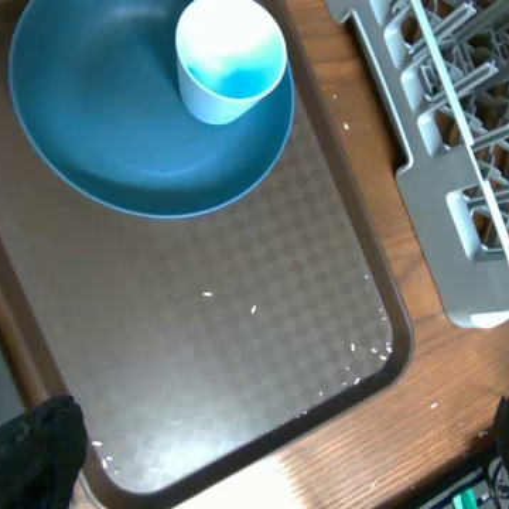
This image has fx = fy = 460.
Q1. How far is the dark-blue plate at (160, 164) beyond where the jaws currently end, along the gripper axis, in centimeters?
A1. 30.0 cm

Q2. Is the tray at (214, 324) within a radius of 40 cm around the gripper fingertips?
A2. Yep

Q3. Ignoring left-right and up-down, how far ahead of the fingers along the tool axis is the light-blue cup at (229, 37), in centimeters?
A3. 30.5 cm

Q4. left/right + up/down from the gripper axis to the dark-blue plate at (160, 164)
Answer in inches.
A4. 4.1 in to the left, 1.1 in down

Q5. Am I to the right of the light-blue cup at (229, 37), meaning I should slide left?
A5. Yep

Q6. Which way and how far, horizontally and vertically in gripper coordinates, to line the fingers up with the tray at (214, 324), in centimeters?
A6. 6.1 cm to the left, 14.8 cm down

